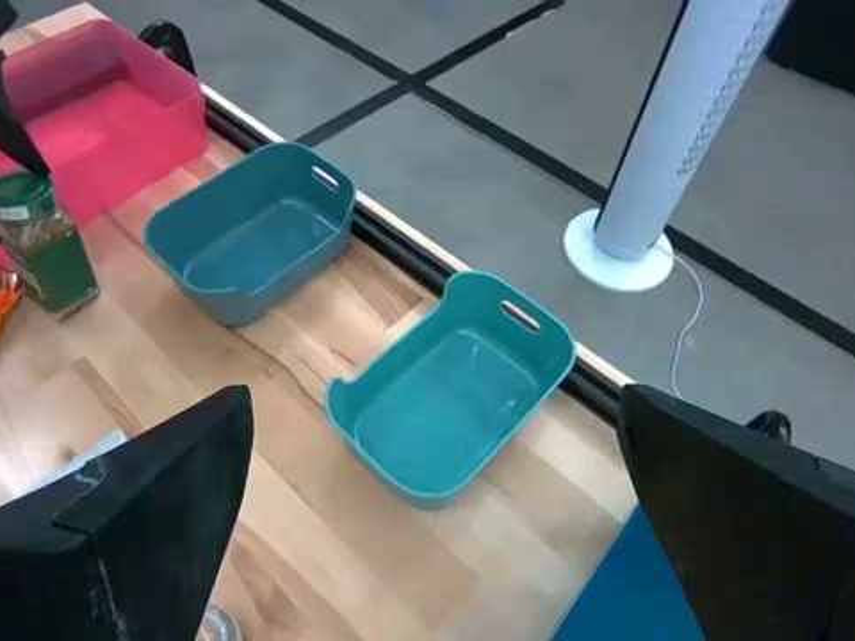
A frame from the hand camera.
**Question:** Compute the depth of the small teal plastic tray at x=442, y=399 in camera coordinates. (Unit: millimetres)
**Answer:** 417mm.

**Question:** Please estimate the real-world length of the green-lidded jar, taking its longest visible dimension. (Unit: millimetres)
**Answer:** 112mm.

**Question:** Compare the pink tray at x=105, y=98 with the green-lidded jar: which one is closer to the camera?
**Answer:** The green-lidded jar.

